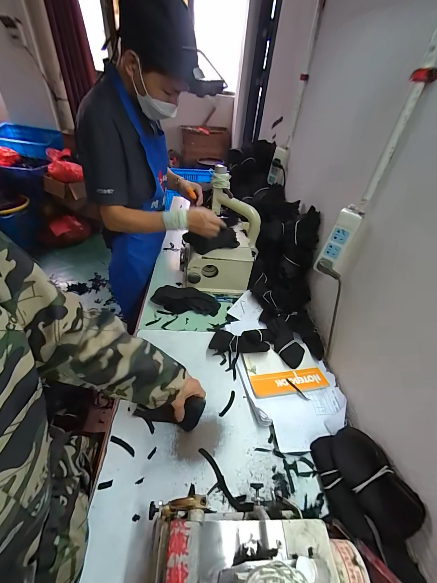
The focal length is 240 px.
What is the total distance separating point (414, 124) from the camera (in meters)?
0.452

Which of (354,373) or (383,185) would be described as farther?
(354,373)

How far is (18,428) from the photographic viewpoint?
9.00 inches

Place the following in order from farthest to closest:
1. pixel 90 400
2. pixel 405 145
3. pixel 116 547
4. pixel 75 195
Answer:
pixel 75 195 → pixel 90 400 → pixel 405 145 → pixel 116 547

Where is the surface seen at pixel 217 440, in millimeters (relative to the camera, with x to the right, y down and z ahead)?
(-1, 321, 522)

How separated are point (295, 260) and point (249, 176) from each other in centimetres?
65.5

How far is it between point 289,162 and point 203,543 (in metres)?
1.268

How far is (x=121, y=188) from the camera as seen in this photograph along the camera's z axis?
0.814 meters

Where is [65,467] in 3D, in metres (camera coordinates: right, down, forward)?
(-0.250, 0.288, 0.396)

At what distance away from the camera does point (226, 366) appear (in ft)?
2.163

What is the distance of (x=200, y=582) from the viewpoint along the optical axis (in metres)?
0.281

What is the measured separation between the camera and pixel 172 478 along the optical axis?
465 mm

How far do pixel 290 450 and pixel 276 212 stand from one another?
2.668 feet

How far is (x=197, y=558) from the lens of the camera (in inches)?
11.60

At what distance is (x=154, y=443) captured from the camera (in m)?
0.506

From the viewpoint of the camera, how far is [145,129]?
2.496 ft

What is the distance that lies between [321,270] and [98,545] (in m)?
0.696

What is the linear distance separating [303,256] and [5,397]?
0.752 m

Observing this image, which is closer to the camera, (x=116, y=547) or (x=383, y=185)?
(x=116, y=547)

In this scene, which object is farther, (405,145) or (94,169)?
(94,169)

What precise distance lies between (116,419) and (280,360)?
1.408 feet

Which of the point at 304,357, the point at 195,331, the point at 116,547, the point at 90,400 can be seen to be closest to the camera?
the point at 116,547

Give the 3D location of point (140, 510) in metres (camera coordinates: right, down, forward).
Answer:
(-0.136, 0.383, 0.424)
